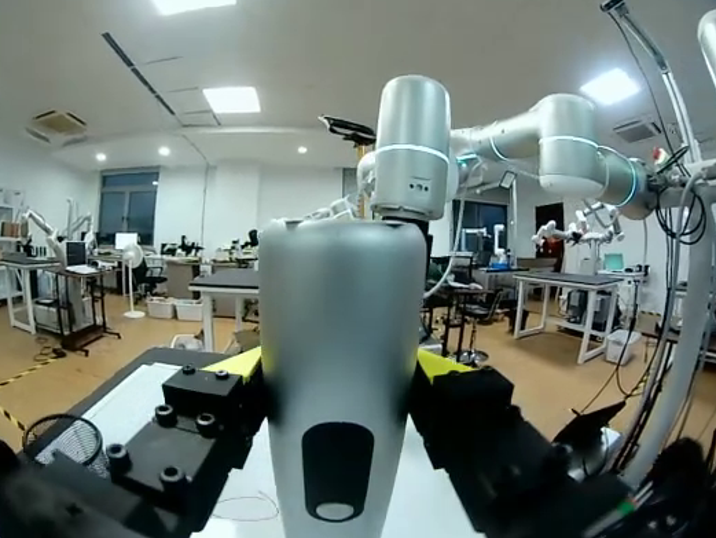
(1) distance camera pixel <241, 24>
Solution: 1.41m
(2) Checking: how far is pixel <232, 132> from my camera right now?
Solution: 3.33m
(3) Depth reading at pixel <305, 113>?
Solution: 3.13m
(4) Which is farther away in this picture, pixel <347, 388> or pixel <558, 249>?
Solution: pixel <558, 249>
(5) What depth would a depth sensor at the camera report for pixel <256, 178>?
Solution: 4.66m
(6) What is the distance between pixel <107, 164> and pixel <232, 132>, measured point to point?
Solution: 3.19m
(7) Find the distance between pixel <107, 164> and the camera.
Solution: 3.78m
